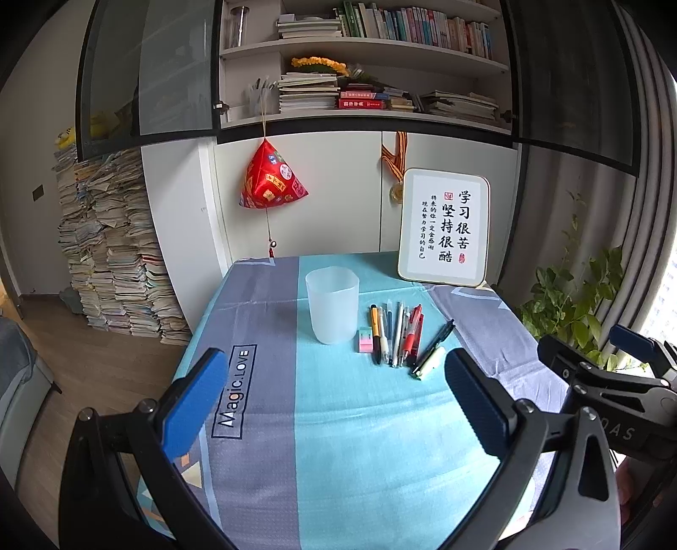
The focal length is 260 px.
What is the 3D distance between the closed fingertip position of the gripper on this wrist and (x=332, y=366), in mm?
230

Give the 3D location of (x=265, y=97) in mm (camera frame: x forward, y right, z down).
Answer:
(640, -229, -550)

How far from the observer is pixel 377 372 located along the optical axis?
331mm

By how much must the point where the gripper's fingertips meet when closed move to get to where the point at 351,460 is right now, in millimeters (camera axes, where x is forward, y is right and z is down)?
(91, 12, 157)

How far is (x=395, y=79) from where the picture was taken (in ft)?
2.590

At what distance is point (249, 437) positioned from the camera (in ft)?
0.788

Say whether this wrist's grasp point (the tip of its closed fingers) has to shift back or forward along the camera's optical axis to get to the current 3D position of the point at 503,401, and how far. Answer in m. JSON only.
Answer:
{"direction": "back", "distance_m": 0.064}

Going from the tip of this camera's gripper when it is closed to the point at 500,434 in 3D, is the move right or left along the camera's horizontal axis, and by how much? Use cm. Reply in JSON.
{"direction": "right", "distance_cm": 5.0}

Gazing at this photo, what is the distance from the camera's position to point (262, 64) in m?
0.608

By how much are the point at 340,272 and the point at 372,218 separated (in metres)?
0.473

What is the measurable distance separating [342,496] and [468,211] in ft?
1.746

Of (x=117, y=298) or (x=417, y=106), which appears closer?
(x=417, y=106)

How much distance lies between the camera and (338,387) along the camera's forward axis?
310mm

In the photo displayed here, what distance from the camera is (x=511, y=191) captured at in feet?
2.547

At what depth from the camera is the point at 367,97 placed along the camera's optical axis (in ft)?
2.098

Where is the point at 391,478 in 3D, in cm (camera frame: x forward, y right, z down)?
(20.0, 5.1, 20.3)

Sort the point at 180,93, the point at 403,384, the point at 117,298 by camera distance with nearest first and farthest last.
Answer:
the point at 403,384 → the point at 180,93 → the point at 117,298

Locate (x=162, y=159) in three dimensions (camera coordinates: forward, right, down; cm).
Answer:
(60.4, -54.8, -36.2)

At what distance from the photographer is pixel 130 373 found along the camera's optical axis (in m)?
0.842

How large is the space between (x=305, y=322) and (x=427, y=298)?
22.9 cm

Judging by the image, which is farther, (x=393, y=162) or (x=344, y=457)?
(x=393, y=162)

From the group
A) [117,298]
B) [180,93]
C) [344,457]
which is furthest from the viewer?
[117,298]

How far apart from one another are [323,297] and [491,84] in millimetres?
1069

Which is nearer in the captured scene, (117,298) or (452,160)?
(452,160)

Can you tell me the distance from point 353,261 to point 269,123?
49.0cm

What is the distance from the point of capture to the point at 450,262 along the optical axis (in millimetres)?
503

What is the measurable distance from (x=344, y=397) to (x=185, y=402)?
0.843 feet
